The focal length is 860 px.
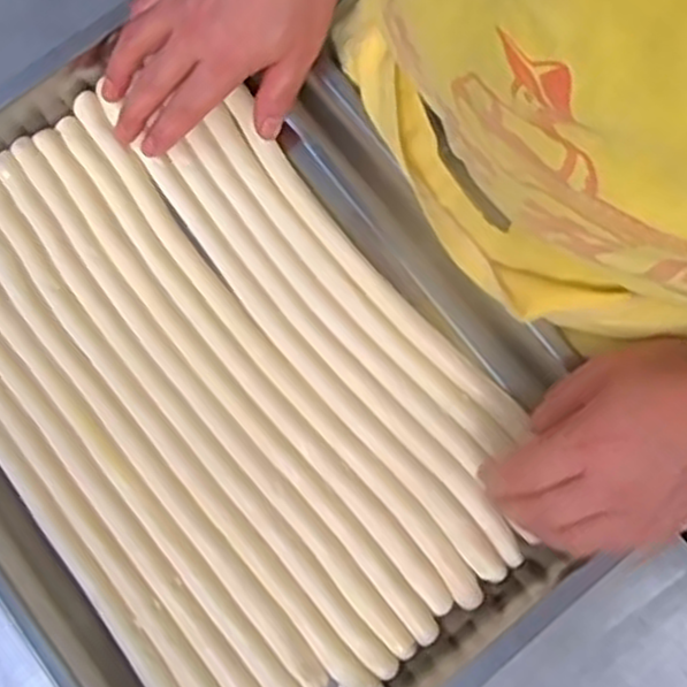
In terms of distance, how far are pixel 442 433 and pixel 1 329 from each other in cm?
27.9

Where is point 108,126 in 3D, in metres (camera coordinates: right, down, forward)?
(-0.150, -0.139, 0.526)

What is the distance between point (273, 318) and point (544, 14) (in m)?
0.326

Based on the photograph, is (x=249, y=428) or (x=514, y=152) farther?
(x=249, y=428)

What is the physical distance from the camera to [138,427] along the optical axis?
533 mm

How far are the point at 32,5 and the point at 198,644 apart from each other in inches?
16.89

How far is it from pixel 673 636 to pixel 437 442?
0.572ft

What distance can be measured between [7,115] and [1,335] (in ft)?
0.454

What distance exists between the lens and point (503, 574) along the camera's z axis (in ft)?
1.752

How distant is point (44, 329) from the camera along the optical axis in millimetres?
526

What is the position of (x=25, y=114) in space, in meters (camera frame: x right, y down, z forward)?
(-0.203, -0.147, 0.522)

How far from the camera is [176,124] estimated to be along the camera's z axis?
505 mm

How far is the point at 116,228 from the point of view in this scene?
20.96 inches

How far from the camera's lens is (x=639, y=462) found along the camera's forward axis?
44.6 cm

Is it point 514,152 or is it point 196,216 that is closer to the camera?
point 514,152

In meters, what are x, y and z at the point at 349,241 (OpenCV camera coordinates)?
(0.002, -0.068, 0.556)

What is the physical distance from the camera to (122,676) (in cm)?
52.1

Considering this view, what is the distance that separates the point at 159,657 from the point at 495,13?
0.397 metres

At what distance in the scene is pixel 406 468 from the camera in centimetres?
54.3

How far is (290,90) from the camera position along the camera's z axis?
50.4 centimetres
